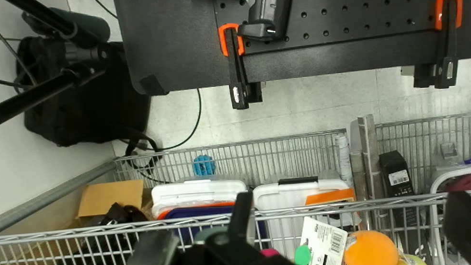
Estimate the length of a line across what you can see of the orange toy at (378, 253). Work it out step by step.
Real size: about 7.7 cm
Endpoints: (347, 247), (398, 258)
Size in the image = sqrt((398 - 347)^2 + (258 - 247)^2) = 52 px
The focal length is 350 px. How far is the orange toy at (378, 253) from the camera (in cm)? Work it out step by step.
Distance from the camera = focal length * real size / size in the image = 350 * 7.7 / 52 = 51.8 cm
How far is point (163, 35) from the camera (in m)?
0.47
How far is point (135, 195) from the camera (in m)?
1.06
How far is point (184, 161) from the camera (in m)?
1.32
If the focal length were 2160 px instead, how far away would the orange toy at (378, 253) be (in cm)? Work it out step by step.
Distance from the camera = focal length * real size / size in the image = 2160 * 7.7 / 52 = 319.8 cm
